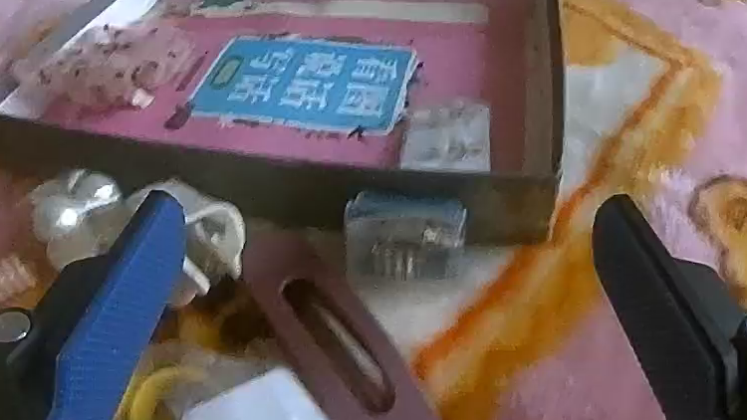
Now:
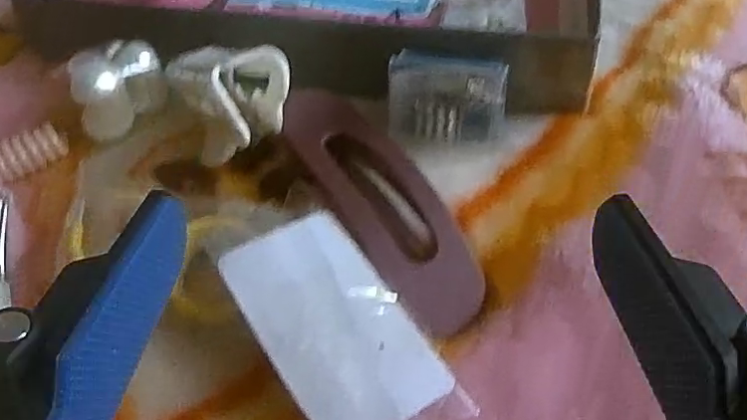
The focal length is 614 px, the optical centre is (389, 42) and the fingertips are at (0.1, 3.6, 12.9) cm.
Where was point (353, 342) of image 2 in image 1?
out of view
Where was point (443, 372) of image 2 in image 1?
out of view
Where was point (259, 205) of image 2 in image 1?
[220, 355]
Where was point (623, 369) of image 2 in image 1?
out of view
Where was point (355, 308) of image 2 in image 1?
out of view
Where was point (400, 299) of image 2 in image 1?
out of view
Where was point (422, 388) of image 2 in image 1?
out of view
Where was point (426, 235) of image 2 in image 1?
[383, 385]
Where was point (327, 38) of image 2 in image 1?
[284, 174]
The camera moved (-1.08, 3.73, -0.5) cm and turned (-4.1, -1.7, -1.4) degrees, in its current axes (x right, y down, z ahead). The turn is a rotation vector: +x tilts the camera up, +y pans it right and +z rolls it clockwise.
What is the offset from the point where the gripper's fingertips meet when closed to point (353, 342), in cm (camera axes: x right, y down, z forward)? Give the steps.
In image 1: out of view, so can't triangulate
Estimated depth ≈ 15.3 cm
Right of the camera ≈ -1.0 cm
Down from the camera ≈ 8.2 cm
From the fingertips = (right, down, depth) − fingertips = (-1.0, 8.2, 15.3) − (0.1, 3.6, 12.9) = (-1.1, 4.6, 2.4) cm
Would the fingertips close on that exact spot? no
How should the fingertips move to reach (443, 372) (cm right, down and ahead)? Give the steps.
In image 1: out of view, so can't triangulate
Estimated depth ≈ 14.8 cm
Right of the camera ≈ 1.5 cm
Down from the camera ≈ 8.9 cm
From the fingertips = (right, down, depth) − fingertips = (1.5, 8.9, 14.8) − (0.1, 3.6, 12.9) = (1.4, 5.3, 1.9) cm
Would the fingertips close on that exact spot? no
